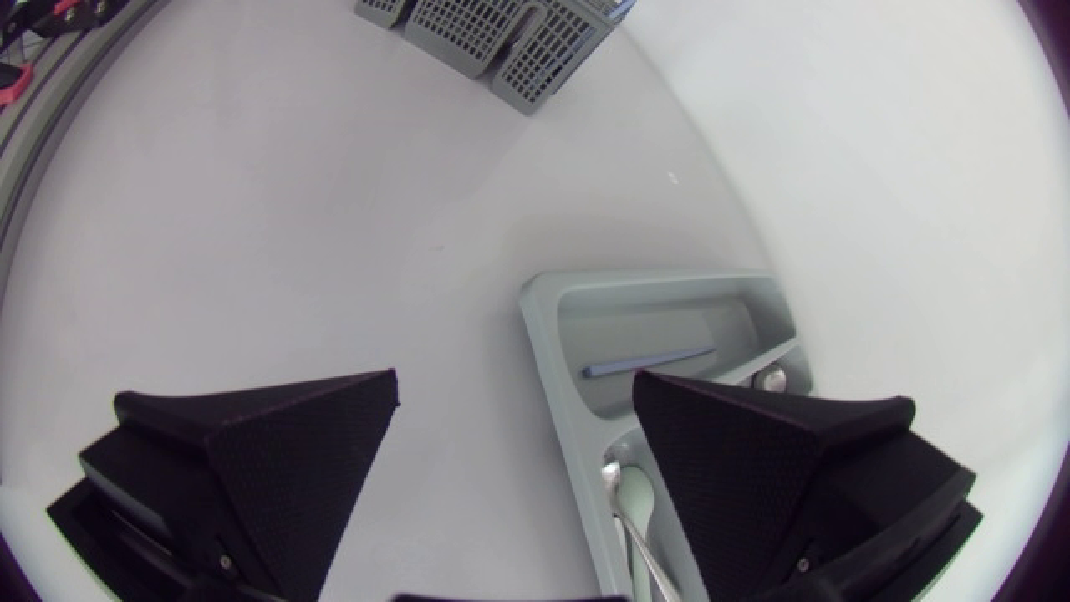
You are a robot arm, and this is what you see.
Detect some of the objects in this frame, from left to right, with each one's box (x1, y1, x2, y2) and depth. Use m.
1. gray cutlery basket: [356, 0, 635, 114]; 0.282 m
2. gray cutlery tray: [520, 269, 813, 602]; 0.236 m
3. metal spoon: [602, 460, 682, 602]; 0.189 m
4. light green spoon: [617, 467, 654, 602]; 0.192 m
5. metal spoon: [752, 363, 787, 393]; 0.340 m

